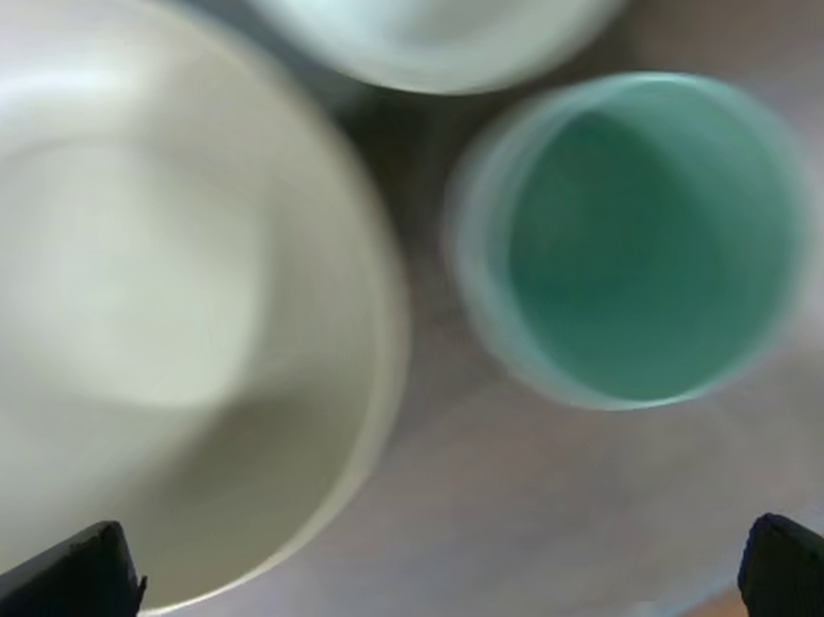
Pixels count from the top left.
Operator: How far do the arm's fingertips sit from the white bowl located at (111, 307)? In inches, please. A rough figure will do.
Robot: Measured from the fingertips, the white bowl located at (111, 307) is 8 inches away.
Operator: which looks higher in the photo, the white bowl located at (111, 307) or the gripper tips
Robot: The white bowl located at (111, 307) is higher in the photo.
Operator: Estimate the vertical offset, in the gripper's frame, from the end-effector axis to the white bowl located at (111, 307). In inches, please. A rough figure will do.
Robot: For the arm to point straight at the white bowl located at (111, 307), its up/down shift in gripper coordinates is 1 inch down.
